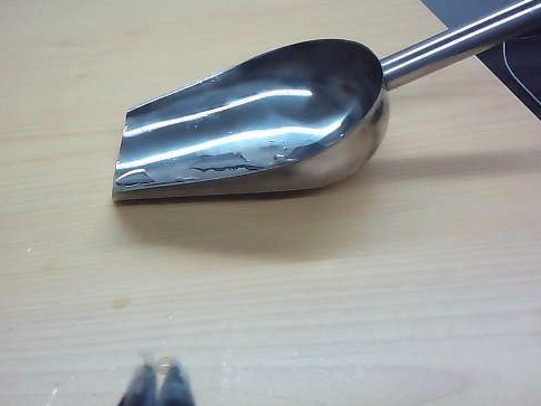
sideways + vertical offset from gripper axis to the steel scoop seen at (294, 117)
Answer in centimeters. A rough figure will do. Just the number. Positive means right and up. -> [6, -5]
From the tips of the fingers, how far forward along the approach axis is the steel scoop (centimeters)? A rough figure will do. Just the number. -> 22
